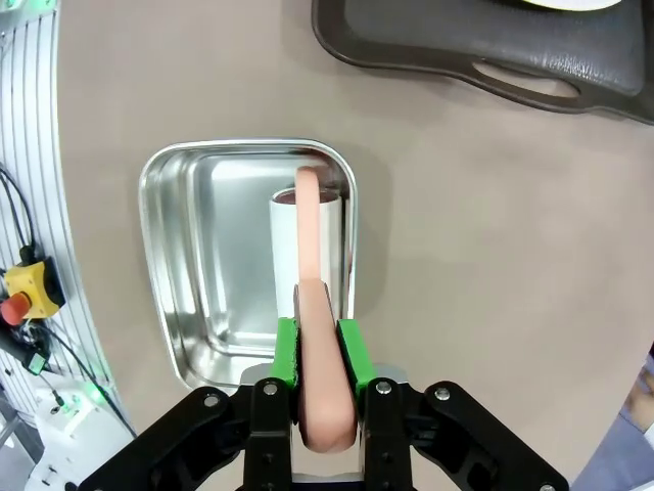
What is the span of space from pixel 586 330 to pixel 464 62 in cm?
26.2

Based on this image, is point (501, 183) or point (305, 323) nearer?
point (305, 323)

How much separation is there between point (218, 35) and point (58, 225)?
1.273 feet

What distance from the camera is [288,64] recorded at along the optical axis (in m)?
0.22

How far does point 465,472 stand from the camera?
0.09 m

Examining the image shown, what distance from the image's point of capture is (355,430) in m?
0.10

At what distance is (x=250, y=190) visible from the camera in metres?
0.25

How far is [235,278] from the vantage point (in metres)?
0.28

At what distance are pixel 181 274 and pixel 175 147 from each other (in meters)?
0.10

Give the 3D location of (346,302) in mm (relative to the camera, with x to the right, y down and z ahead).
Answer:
(10, 30, 216)

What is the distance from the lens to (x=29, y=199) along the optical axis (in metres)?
0.41

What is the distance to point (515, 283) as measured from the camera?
0.27m

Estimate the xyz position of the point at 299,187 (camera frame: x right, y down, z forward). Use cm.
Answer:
(-1.5, -3.2, 18.2)

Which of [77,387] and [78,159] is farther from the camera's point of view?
[77,387]

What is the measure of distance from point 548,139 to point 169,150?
25.4cm

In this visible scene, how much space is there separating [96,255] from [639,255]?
0.49 m

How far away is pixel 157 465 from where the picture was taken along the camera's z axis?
72mm

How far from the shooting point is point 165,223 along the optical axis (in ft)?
0.75

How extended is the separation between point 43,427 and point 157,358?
449 mm

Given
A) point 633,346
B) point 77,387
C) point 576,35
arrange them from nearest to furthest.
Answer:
point 576,35 → point 633,346 → point 77,387

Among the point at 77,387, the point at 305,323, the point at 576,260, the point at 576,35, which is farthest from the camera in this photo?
the point at 77,387

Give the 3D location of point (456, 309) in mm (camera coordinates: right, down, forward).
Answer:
(101, 46, 281)
